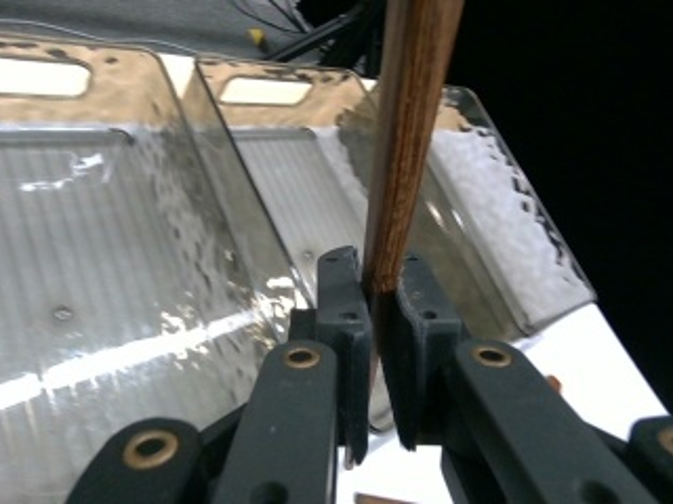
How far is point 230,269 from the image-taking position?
253 millimetres

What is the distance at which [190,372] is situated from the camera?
271 millimetres

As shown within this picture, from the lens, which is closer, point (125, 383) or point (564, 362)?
point (125, 383)

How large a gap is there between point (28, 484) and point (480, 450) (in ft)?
0.756

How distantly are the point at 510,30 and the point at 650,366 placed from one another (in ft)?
3.038

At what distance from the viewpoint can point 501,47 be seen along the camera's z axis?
48.63 inches

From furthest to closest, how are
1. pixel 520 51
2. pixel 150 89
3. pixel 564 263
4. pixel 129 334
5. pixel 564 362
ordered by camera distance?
pixel 520 51, pixel 564 362, pixel 564 263, pixel 150 89, pixel 129 334

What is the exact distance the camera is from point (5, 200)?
0.261 metres

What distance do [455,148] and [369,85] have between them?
0.502 feet

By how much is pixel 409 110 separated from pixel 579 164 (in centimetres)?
126.8

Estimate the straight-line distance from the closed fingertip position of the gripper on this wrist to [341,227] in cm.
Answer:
29.3

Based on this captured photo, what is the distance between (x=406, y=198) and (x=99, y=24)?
130.6cm

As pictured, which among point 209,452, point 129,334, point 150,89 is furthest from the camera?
point 150,89

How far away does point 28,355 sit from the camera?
0.231 metres

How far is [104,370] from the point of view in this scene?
0.247 m

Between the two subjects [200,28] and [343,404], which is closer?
[343,404]

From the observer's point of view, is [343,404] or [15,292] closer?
[343,404]

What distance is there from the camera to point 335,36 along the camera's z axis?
1.138 meters

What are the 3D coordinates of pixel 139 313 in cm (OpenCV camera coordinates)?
(-11.8, 3.7, 27.2)

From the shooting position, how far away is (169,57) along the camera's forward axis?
0.945ft

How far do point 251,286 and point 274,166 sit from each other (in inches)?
7.12

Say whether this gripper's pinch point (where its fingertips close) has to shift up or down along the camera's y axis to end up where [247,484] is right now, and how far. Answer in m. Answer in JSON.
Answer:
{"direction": "down", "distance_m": 0.017}

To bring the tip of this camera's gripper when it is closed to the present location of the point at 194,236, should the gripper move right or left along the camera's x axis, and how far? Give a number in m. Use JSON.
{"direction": "left", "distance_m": 0.095}

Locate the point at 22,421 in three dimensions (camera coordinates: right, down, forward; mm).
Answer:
(-152, 82, 217)

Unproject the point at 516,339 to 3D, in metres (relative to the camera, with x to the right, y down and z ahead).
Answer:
(0.138, 0.067, 0.351)

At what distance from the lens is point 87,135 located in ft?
1.017

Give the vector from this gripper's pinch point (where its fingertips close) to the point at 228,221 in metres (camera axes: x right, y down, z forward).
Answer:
(-0.068, -0.024, 0.139)
